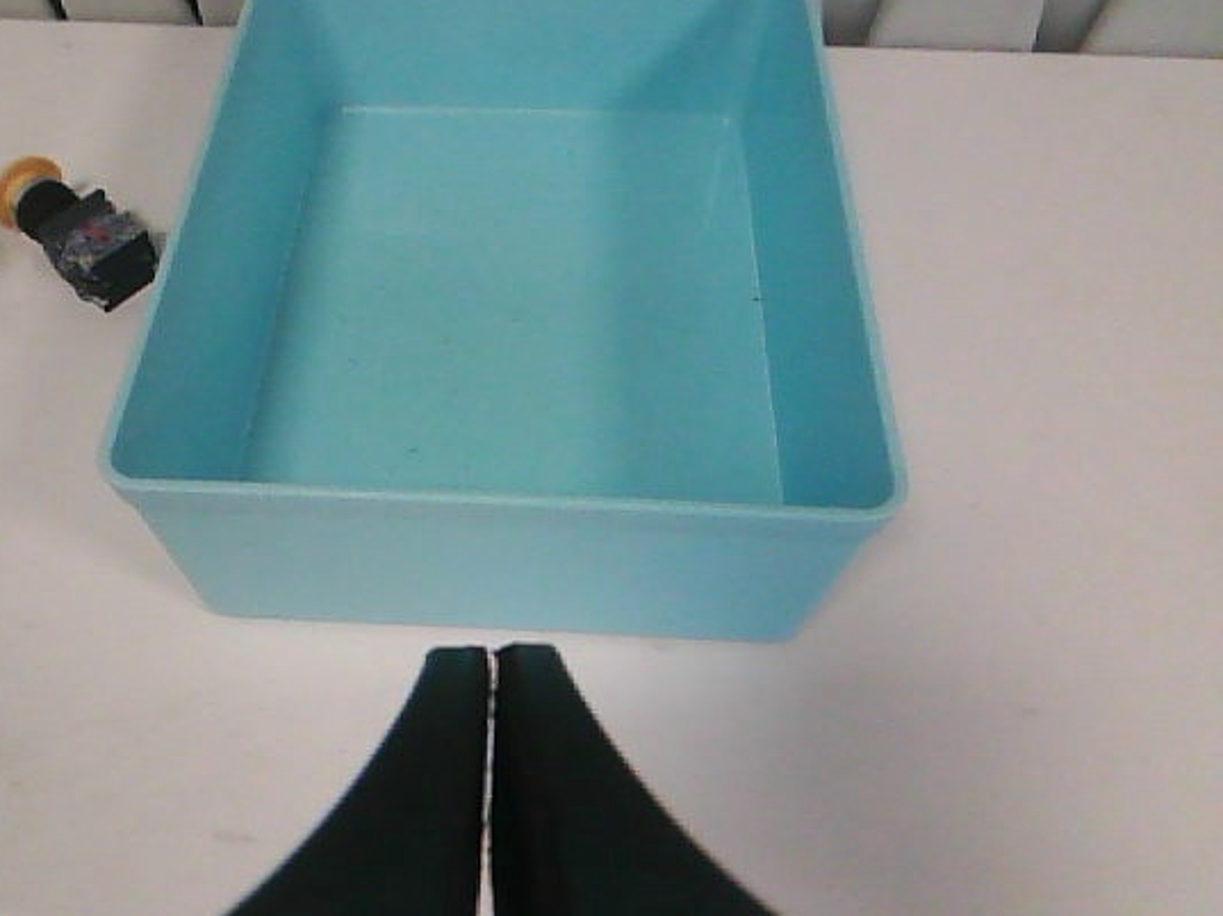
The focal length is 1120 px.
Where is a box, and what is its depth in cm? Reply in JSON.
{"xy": [506, 352], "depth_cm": 48.4}
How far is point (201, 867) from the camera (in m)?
0.369
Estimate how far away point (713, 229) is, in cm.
52.5
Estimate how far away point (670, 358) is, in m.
0.480
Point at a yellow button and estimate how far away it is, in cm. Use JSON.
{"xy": [26, 169], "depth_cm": 50.2}
